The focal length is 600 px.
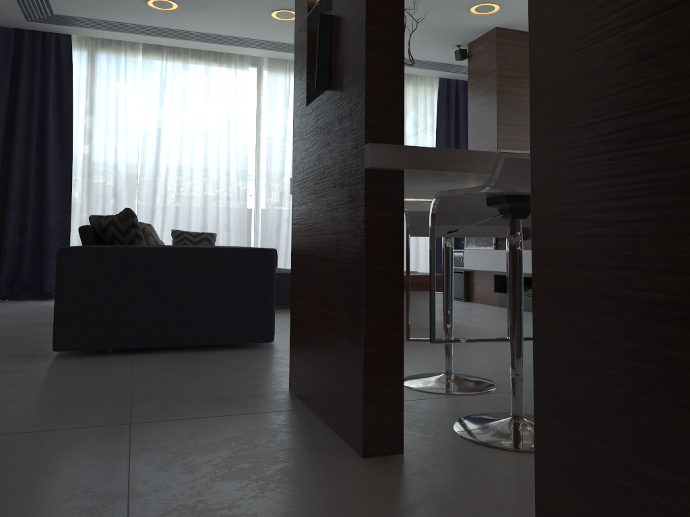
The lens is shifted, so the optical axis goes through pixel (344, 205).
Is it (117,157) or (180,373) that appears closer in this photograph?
(180,373)

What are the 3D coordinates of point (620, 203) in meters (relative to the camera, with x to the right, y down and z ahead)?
(0.32, 0.00, 0.69)

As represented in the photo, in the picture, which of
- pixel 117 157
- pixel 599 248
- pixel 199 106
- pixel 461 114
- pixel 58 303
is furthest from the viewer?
pixel 461 114

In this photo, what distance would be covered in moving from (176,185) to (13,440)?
472 cm

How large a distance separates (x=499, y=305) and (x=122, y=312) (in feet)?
11.5

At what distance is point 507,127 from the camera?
544 centimetres

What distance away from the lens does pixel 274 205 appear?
641 cm

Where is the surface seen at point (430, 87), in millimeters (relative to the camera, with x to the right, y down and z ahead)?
(1024, -1402, 7092)

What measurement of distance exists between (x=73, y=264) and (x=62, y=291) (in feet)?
0.41

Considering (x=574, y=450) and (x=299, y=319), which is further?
(x=299, y=319)

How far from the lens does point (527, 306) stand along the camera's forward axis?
16.1 feet

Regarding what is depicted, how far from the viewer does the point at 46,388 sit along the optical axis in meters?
2.10

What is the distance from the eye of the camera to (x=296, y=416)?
178cm

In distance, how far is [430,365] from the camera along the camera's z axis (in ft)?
8.48

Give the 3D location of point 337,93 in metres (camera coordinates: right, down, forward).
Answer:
(-0.02, -0.32, 1.70)

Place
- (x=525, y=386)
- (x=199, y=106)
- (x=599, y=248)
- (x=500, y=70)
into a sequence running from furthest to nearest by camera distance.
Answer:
(x=199, y=106), (x=500, y=70), (x=525, y=386), (x=599, y=248)

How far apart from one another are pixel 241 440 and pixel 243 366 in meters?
0.99

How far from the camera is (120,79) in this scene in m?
5.99

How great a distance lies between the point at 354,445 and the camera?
4.85 feet

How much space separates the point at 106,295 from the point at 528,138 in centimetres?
407

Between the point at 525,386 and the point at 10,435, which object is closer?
the point at 10,435

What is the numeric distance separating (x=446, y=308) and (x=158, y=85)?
4.81 metres

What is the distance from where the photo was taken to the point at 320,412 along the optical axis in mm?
1750
